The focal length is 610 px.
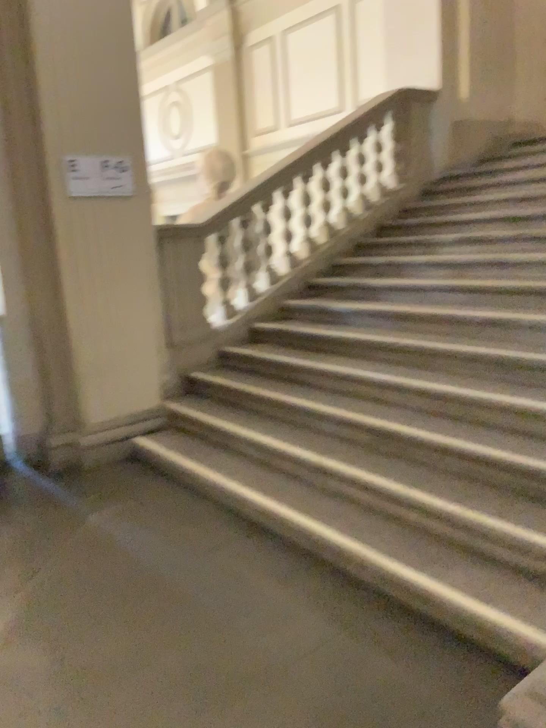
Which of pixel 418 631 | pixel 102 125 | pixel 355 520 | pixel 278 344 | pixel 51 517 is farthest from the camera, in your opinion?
pixel 278 344

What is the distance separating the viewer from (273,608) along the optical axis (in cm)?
234

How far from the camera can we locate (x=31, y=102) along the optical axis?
374 cm

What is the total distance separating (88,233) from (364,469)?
7.44 feet

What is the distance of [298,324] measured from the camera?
4723 millimetres

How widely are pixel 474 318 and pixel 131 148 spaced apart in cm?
243

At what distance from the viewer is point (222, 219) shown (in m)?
4.88

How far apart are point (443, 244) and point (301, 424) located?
2.18 m

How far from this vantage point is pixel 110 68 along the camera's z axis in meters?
3.81

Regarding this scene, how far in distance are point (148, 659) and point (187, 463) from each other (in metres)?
1.52

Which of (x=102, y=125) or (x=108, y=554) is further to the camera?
(x=102, y=125)

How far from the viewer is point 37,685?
79.1 inches

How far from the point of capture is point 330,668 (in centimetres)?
200

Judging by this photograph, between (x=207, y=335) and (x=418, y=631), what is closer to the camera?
(x=418, y=631)

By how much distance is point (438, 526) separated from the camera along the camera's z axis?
250 cm

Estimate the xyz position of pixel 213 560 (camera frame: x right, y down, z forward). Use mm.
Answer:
(-270, 881, 2711)

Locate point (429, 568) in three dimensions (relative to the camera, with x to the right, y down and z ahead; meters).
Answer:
(0.59, 0.78, 2.30)

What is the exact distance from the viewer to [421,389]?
11.0ft

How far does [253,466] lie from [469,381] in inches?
50.1

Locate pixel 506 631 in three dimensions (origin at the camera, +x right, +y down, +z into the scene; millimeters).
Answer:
(735, 853, 1932)

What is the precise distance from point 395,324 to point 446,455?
136 centimetres

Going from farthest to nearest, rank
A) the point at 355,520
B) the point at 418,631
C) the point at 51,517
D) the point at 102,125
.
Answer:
the point at 102,125
the point at 51,517
the point at 355,520
the point at 418,631

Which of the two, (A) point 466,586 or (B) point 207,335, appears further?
(B) point 207,335
